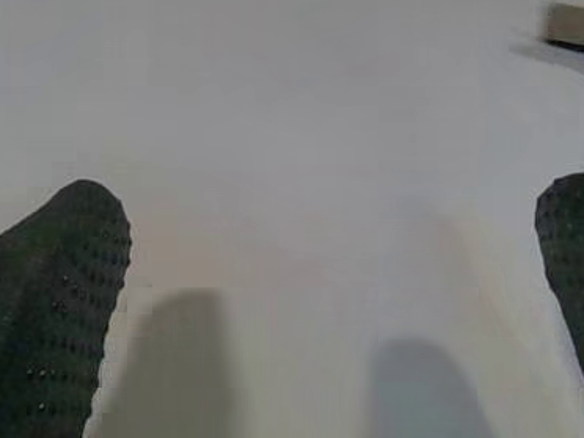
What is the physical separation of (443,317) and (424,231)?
0.088 feet

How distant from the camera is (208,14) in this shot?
25.2cm

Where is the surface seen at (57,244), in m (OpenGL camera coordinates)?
(-0.028, -0.003, -0.075)

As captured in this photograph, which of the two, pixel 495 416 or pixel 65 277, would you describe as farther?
pixel 495 416

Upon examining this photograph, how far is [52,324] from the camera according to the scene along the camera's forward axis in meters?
0.070

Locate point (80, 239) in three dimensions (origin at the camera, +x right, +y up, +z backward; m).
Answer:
(-0.026, -0.003, -0.080)

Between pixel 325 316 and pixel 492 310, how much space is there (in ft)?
0.115

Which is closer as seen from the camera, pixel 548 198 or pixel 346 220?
pixel 548 198

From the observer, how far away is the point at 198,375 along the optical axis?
0.116m

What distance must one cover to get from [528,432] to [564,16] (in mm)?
193

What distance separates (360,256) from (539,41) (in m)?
0.168

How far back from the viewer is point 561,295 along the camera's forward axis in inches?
3.81

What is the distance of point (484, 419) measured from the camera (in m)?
0.114

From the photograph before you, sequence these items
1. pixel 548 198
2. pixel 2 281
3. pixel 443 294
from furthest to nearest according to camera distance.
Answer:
pixel 443 294, pixel 548 198, pixel 2 281

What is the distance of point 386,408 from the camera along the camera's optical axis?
0.373 feet

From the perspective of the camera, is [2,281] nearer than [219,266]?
Yes

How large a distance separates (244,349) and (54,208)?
4.9cm

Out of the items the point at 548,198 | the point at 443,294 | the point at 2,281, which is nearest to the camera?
the point at 2,281

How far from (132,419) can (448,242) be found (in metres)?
0.081

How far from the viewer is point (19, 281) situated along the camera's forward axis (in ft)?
0.222

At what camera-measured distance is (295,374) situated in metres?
0.118

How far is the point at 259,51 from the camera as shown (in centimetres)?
22.7

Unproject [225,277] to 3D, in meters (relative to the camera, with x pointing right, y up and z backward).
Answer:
(-0.014, -0.012, -0.135)
